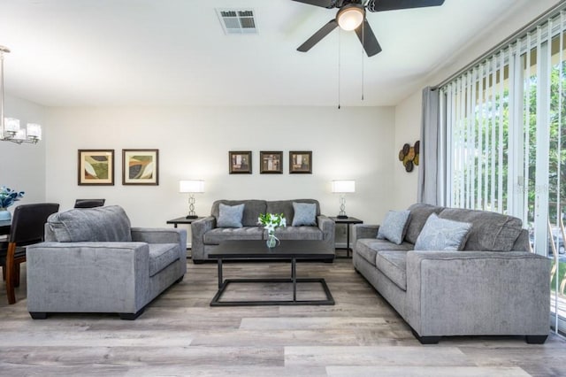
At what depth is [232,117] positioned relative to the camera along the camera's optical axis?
4961mm

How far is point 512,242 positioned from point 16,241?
4.28m

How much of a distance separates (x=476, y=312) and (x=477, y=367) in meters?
0.36

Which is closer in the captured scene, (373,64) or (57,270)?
(57,270)

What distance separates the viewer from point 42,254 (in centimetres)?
223

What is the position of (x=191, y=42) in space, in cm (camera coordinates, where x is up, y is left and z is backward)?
(148, 93, -276)

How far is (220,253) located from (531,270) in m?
2.42

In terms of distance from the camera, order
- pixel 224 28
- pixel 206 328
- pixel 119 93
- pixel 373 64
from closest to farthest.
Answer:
pixel 206 328 < pixel 224 28 < pixel 373 64 < pixel 119 93

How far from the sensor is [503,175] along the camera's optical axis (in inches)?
100

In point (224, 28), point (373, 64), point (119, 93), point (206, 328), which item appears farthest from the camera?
point (119, 93)

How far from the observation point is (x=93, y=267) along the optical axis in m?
2.22

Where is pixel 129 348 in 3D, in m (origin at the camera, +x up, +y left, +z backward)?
(-1.09, 1.05, -1.86)

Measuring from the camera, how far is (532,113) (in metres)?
2.29

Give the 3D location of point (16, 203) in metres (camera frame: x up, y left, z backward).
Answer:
(-0.24, 4.37, -4.46)

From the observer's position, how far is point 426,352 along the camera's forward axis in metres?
1.80

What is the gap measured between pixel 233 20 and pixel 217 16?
141mm

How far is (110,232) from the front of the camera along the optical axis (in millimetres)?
2713

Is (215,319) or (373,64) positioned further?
(373,64)

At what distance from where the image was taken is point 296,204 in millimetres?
4535

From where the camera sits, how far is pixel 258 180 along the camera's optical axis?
495 centimetres

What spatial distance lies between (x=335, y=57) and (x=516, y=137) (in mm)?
1924

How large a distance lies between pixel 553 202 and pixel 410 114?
2.60 m

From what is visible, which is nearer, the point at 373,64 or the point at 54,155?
the point at 373,64
